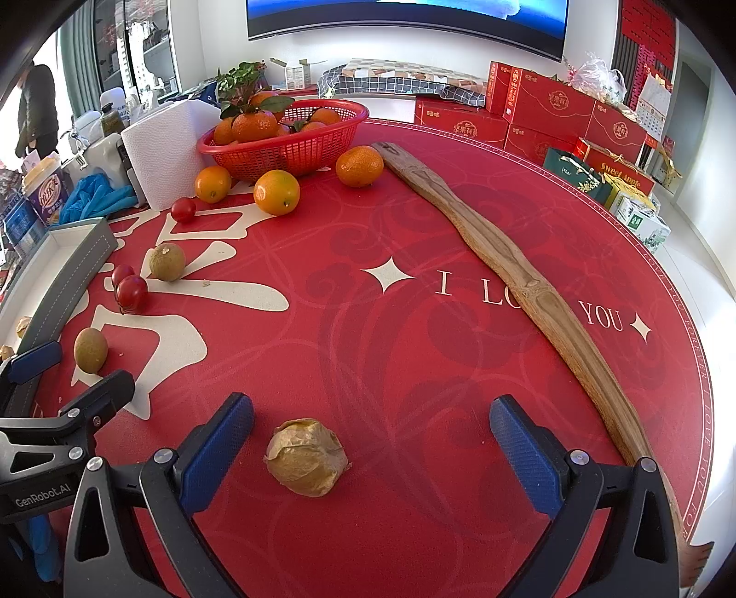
- Does the spot at (411, 91) sit beyond the 600 mm mark from the camera?
= yes
- Find the distance between the spot at (336, 397) and the spot at (152, 349). Report lengths in millimeters. Roughly is fine.
= 112
- Tell me: the spot at (152, 349) or the spot at (266, 518), which is nearer the camera?
= spot at (266, 518)
- What distance separates the spot at (368, 435) from the spot at (266, 518) (millimeters)? Roughly is fine.
= 55
- Depth of the spot at (368, 435) from the viewer (millimeters)? Roughly is fine.
= 107
